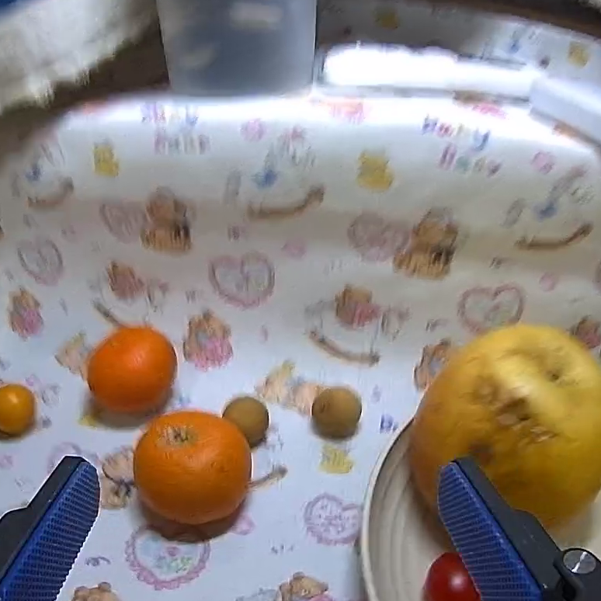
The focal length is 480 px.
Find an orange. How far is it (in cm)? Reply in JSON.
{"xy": [192, 467], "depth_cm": 17.7}
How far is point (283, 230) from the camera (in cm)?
22.8
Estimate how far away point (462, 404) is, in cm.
15.8
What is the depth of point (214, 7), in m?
0.182
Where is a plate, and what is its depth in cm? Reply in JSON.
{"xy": [394, 553], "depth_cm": 17.0}
